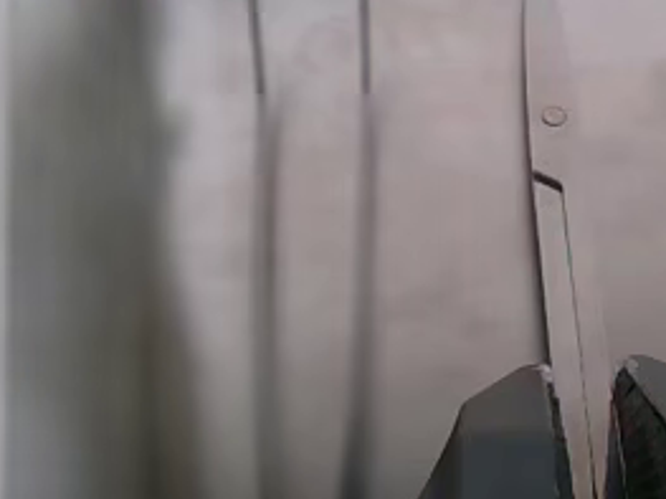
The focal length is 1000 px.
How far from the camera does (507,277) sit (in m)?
0.113

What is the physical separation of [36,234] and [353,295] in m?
0.035

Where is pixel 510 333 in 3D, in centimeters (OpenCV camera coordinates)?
(2.0, 0.9, 10.9)

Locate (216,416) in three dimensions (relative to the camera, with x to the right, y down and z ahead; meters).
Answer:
(-0.012, 0.018, 0.110)

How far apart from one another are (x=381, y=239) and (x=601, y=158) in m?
0.028

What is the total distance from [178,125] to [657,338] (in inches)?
2.51

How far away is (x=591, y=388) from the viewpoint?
100mm

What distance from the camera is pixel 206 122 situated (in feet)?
0.424

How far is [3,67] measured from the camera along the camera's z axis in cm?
10.8

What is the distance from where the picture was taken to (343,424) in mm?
108

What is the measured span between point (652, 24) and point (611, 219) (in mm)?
31

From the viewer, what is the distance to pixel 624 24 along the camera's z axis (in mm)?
127

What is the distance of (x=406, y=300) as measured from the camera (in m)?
0.116

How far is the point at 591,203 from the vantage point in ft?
0.373

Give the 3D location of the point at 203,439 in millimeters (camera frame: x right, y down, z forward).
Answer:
(-13, 20, 108)

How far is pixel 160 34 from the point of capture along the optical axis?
0.130 metres

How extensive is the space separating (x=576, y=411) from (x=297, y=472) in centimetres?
3.0

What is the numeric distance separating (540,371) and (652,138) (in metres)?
0.043
